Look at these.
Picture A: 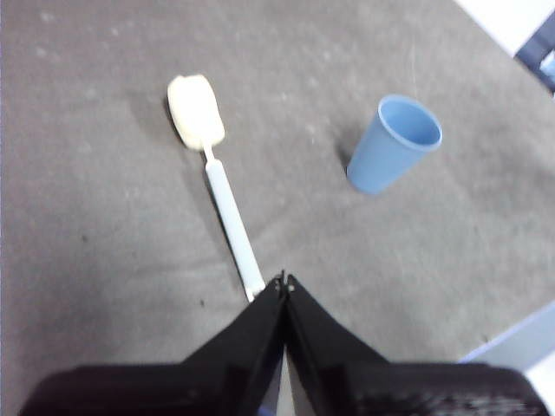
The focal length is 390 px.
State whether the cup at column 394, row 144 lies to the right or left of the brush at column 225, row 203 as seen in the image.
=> right
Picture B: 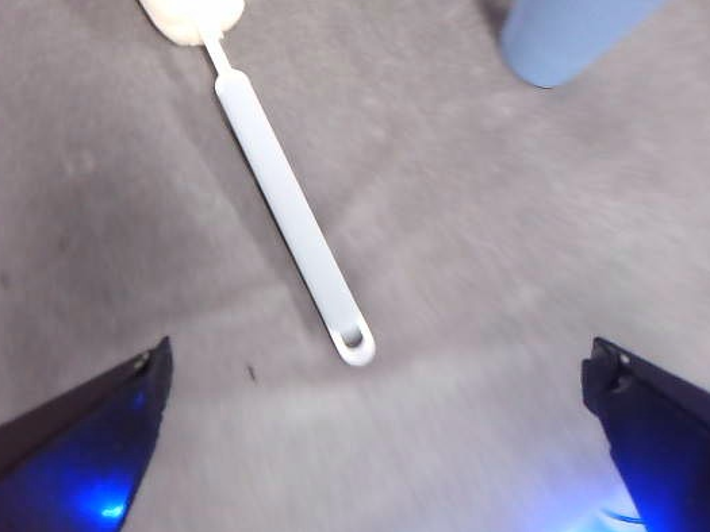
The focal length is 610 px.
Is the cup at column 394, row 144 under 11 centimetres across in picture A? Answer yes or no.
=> yes
